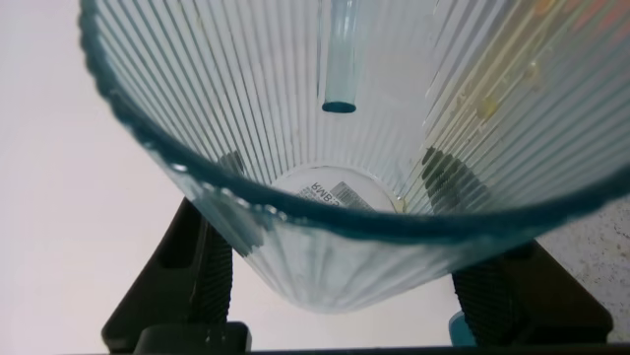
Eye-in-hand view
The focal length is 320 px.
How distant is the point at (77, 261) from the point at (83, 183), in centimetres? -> approx. 11.3 cm
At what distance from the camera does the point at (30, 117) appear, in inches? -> approx. 15.6 in
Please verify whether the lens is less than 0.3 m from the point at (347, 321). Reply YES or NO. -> NO
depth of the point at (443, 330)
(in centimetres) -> approx. 55.2 cm
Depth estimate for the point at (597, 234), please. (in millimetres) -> approx. 247 mm
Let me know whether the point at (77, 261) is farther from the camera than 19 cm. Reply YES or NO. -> YES
